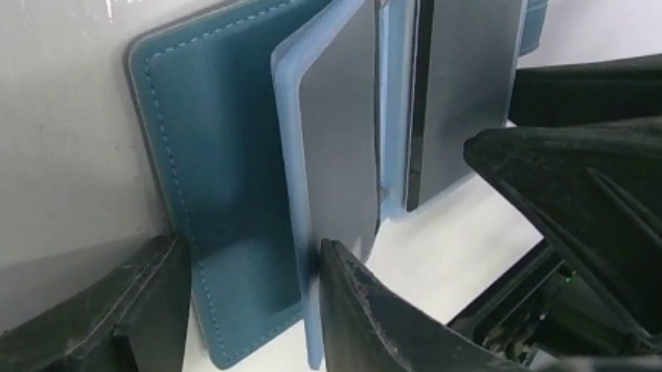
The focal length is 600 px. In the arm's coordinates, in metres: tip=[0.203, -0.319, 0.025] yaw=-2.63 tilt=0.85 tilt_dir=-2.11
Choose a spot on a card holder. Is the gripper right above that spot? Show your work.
Card holder: pixel (197, 71)
Where the gripper would land: (226, 229)
Offset right in the image ~ -0.006 m
Offset up in the image ~ 0.044 m
Image right, in the arm's axes = (cos(yaw), sin(yaw)) = (cos(-2.63), sin(-2.63)) = (-0.872, -0.490)
Image up, in the arm's axes = (-sin(yaw), cos(yaw)) = (0.490, -0.872)
Move = offset right * image right + offset up * image up = -0.006 * (-0.872, -0.490) + 0.044 * (0.490, -0.872) = (0.027, -0.035) m
Target = tip + move = (0.203, -0.319) + (0.027, -0.035) = (0.230, -0.354) m
Length of the move = sqrt(0.027**2 + (-0.035)**2) = 0.044 m
Lined up (within 0.02 m)? 0.044 >= 0.02, so no
